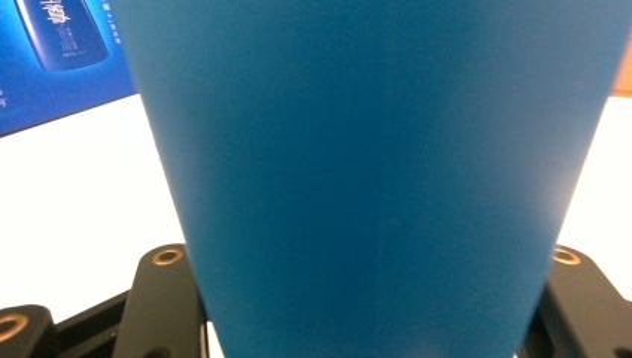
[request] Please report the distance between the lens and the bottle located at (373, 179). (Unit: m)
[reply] It's 0.040 m away.
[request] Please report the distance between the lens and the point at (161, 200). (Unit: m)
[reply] It's 0.206 m away.
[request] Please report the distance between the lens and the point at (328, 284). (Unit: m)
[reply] It's 0.049 m away.
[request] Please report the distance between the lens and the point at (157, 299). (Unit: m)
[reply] It's 0.069 m away.
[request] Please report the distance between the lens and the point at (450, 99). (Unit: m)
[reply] It's 0.036 m away.
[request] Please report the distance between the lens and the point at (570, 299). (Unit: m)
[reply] It's 0.065 m away.
